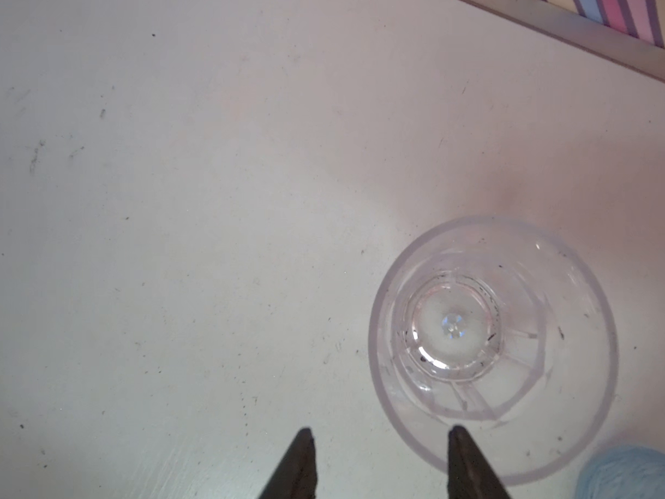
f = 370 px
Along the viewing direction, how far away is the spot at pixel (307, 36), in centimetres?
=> 24.6
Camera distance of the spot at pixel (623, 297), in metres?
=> 0.192
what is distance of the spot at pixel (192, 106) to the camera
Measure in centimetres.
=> 25.4
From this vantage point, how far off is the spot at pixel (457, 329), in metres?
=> 0.207
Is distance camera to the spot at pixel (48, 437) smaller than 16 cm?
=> no
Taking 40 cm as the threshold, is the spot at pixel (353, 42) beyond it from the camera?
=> no
